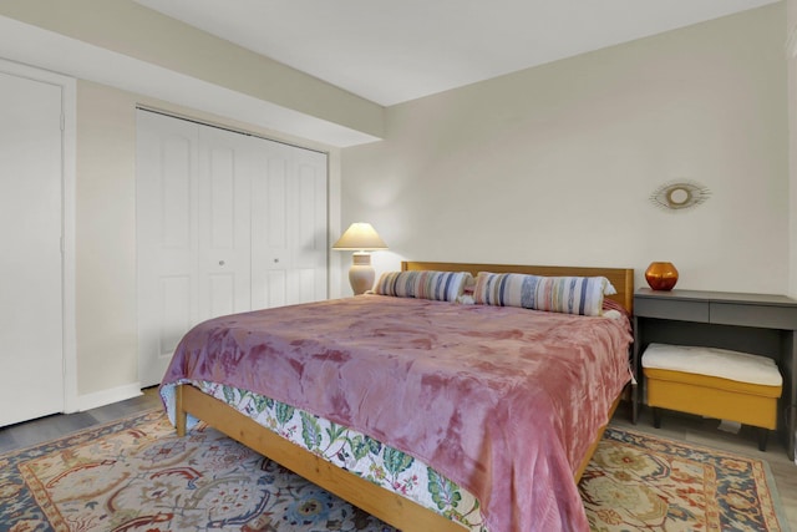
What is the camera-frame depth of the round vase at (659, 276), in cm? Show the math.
Edge pixels: (644, 276), (678, 276)
Physical span across the line of sight ≈ 21.4 cm
Span in the image = 678 - 644 = 34 px
Focal length ≈ 420 px
Distance from the camera = focal length · physical span / span in the image = 420 · 21.4 / 34 = 264.4 cm
